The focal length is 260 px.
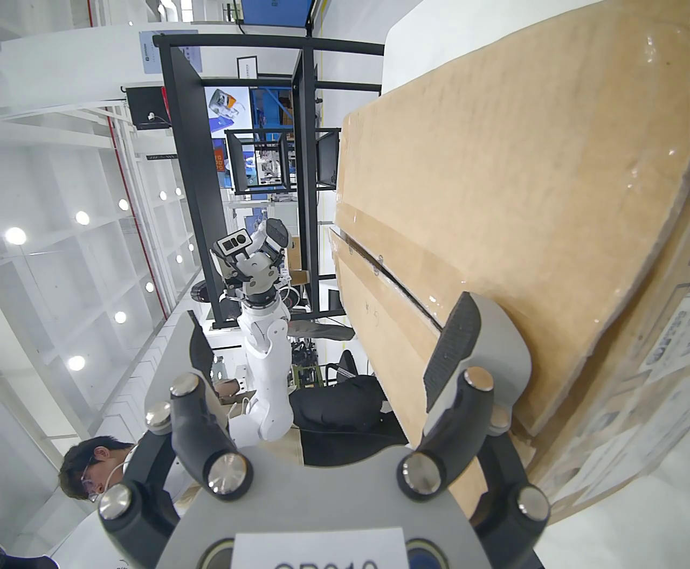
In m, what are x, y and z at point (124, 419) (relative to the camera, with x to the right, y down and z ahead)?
(-3.128, 1.965, 3.737)

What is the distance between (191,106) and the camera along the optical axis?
69.4 centimetres

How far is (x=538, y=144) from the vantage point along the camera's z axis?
0.232 feet

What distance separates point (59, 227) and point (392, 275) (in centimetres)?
507.5

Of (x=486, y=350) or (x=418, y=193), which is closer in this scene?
(x=486, y=350)

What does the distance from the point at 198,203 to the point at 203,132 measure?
271 mm

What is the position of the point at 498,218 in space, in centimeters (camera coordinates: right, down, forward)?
(5.6, -2.3, 8.8)

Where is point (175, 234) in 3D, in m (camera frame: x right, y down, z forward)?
(-3.369, -1.071, 5.373)

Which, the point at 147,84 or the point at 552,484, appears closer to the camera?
the point at 552,484

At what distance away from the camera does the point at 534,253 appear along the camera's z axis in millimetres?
75

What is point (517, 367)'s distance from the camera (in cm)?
7.3

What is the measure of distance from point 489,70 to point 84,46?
470.9 centimetres

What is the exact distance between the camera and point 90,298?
383.4 centimetres

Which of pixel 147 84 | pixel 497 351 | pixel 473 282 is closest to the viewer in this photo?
pixel 497 351

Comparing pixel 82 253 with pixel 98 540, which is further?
pixel 82 253

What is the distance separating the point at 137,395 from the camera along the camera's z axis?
4.026 meters

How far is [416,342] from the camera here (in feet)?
0.514

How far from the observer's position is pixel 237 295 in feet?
1.569

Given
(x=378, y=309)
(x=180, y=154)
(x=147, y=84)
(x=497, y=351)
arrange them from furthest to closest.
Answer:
(x=147, y=84) → (x=180, y=154) → (x=378, y=309) → (x=497, y=351)

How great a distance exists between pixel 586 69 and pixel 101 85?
15.182 feet

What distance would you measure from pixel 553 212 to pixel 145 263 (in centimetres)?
624.0

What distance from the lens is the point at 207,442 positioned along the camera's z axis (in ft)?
0.205

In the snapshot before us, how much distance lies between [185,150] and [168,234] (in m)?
5.606
